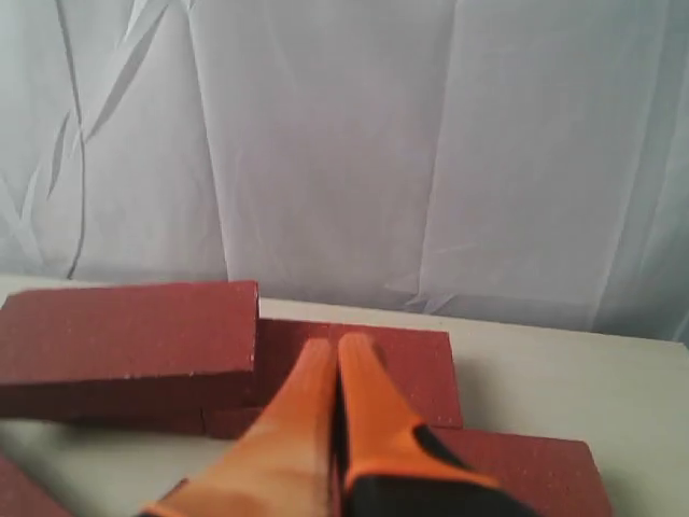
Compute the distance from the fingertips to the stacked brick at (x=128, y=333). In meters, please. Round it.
Roughly 0.41 m.

